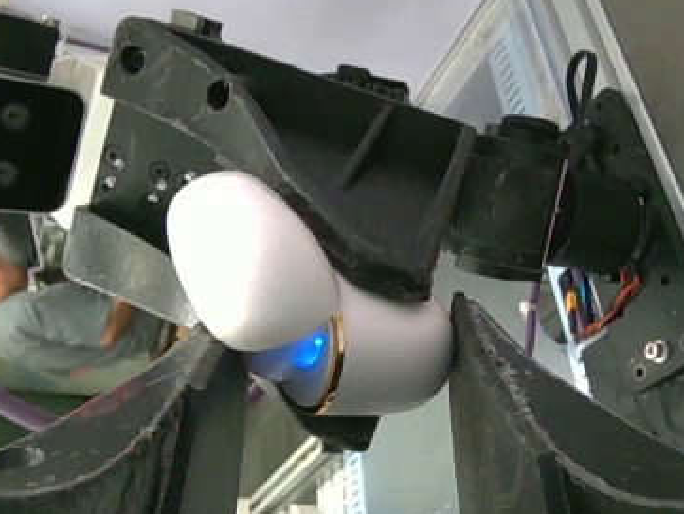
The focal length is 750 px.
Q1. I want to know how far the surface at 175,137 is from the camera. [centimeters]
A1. 21.2 cm.

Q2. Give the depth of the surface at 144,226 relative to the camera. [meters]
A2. 0.209 m.

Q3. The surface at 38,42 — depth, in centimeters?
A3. 22.7 cm.

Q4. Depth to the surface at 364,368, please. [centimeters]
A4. 12.6 cm.

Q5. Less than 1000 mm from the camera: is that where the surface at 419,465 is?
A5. Yes.

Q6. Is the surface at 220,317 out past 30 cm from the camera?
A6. No.

